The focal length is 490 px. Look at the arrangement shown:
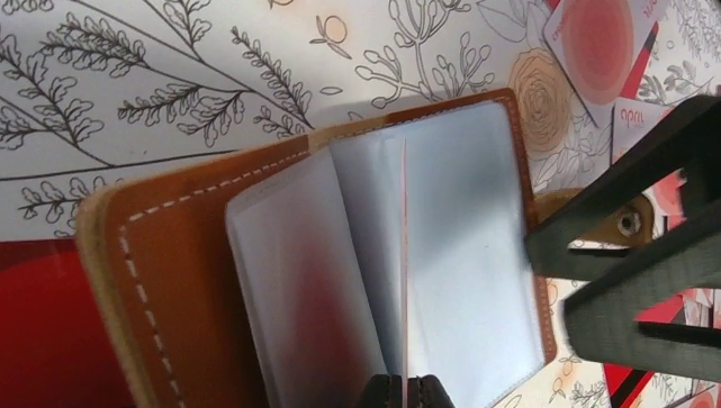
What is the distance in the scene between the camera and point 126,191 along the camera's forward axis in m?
0.08

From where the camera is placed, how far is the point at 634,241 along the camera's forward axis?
154 mm

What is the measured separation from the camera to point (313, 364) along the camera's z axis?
100mm

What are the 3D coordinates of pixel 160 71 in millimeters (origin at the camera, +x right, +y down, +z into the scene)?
(-42, -28, 107)

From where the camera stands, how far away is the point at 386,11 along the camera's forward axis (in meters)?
0.14

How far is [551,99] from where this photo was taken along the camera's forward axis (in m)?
0.18

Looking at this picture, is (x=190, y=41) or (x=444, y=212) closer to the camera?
(x=190, y=41)

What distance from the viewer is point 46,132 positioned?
3.78 inches

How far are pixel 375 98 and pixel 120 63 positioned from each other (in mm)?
63

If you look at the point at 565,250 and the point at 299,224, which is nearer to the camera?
the point at 299,224

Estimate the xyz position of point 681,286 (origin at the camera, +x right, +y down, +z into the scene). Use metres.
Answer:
(0.072, 0.018, 0.103)

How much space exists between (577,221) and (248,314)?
0.368 ft

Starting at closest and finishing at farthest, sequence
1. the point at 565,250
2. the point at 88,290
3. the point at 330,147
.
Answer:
1. the point at 88,290
2. the point at 330,147
3. the point at 565,250

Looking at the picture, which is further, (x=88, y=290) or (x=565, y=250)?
(x=565, y=250)

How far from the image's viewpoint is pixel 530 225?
16.5 cm

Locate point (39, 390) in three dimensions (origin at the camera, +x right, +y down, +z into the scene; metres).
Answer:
(-0.061, 0.036, 0.096)

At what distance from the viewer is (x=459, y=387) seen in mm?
146

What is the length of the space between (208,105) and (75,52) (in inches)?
1.02

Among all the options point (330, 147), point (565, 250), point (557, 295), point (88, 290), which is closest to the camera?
point (88, 290)

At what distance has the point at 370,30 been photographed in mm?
136

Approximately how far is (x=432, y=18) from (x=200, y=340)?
112 mm

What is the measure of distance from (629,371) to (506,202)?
13.7cm

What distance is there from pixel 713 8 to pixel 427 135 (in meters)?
0.24
